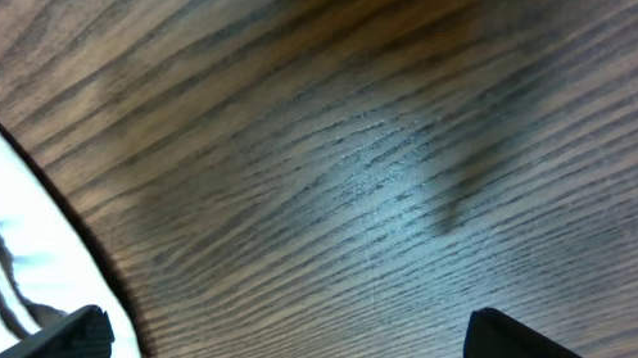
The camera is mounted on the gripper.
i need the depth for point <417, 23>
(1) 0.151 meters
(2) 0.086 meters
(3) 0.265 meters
(2) 0.086 meters
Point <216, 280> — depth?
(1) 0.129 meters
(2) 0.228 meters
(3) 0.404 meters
(1) 0.129 meters
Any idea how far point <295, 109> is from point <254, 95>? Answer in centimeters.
1.0 centimeters.
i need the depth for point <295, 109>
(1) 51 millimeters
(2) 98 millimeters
(2) 98 millimeters
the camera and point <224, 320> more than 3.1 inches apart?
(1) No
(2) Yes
(2) Yes
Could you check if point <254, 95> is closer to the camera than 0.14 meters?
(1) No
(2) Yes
(2) Yes
